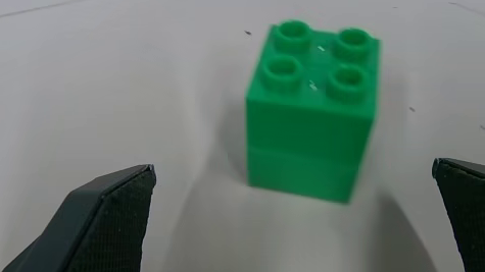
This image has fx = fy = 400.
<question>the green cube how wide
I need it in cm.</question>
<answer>3.1 cm.</answer>
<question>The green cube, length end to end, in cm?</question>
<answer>4.7 cm.</answer>
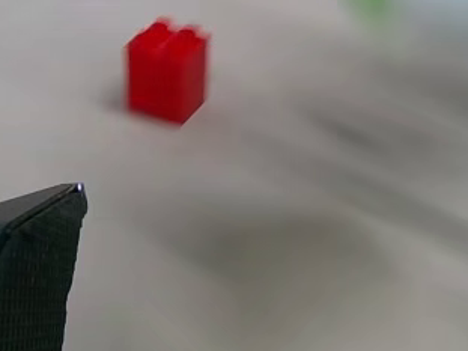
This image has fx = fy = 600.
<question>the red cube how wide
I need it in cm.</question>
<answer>3.8 cm.</answer>
